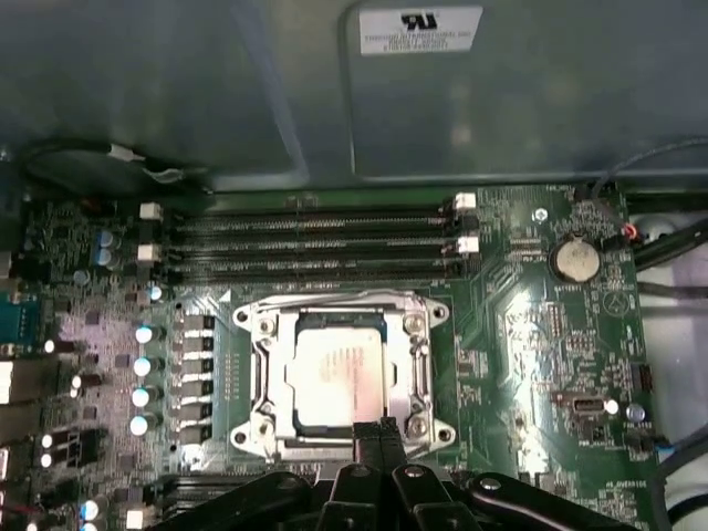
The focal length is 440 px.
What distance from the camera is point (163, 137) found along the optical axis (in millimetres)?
172

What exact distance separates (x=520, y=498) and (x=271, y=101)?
0.445 feet

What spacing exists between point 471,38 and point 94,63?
0.107 metres

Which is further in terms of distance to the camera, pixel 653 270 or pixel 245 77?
pixel 653 270

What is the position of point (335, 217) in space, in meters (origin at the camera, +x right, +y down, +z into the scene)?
(-0.008, -0.026, 0.216)

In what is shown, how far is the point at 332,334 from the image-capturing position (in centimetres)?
20.1

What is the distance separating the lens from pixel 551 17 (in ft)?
0.356

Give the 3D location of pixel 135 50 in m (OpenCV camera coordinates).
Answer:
(-0.060, -0.061, 0.120)

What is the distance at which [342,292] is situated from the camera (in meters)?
0.210

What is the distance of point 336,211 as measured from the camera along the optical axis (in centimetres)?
21.6

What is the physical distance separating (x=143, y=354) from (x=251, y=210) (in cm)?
8.7

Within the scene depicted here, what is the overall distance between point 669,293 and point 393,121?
174 mm

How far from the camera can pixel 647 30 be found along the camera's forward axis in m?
0.114

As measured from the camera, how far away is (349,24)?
0.110 metres

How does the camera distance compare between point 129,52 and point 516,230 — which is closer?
point 129,52

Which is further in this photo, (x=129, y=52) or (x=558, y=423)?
(x=558, y=423)

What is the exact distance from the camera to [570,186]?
21.8 cm

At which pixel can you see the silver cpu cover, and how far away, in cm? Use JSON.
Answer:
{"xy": [420, 344], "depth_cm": 20.1}
